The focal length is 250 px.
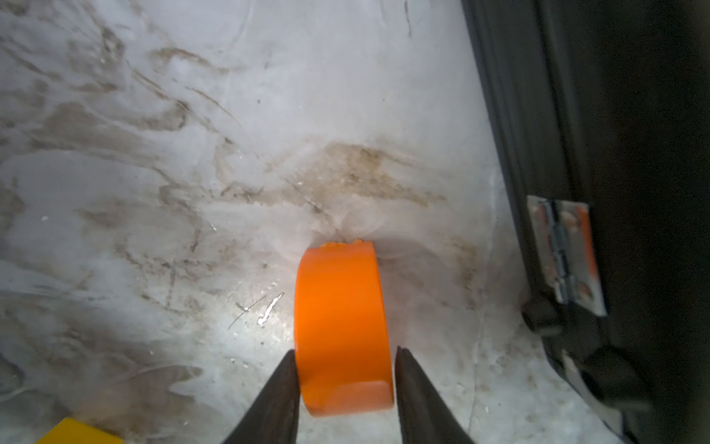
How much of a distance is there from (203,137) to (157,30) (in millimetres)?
42

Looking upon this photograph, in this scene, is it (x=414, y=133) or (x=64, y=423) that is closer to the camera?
(x=414, y=133)

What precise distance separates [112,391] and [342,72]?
0.19m

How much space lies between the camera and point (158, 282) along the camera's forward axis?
119mm

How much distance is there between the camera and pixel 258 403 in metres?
0.07

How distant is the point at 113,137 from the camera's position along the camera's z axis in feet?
0.36

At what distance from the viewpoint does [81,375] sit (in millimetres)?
128

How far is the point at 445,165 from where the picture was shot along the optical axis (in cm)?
10.9

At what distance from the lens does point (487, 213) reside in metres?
0.11

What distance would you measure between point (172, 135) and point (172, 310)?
0.08 metres

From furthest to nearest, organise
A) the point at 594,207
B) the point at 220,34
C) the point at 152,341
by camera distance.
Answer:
the point at 152,341 > the point at 220,34 > the point at 594,207

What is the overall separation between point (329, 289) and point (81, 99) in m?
0.13

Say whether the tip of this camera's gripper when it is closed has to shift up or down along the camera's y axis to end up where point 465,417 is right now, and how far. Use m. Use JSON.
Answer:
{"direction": "down", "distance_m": 0.044}

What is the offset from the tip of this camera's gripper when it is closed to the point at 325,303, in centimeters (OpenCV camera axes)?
(-0.9, -2.4, -0.8)

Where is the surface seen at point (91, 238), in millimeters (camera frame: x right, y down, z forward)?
(-121, 8, 117)

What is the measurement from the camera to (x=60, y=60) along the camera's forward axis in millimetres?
105

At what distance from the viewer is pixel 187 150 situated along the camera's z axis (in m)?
0.11

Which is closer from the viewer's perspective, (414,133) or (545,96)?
(545,96)

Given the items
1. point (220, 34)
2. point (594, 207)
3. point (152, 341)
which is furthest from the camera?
point (152, 341)

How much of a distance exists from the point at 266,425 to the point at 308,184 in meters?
0.08

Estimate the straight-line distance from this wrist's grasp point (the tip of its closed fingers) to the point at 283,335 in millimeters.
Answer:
43

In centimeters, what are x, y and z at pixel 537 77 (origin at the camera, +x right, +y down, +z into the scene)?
(5.1, -3.6, 6.7)

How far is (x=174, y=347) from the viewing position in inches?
4.91

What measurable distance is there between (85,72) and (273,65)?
3.15 inches

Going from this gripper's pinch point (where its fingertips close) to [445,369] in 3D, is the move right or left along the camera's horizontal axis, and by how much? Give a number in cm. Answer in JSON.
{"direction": "right", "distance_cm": 4.7}

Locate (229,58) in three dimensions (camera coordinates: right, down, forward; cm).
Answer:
(-5.0, -6.3, 10.3)
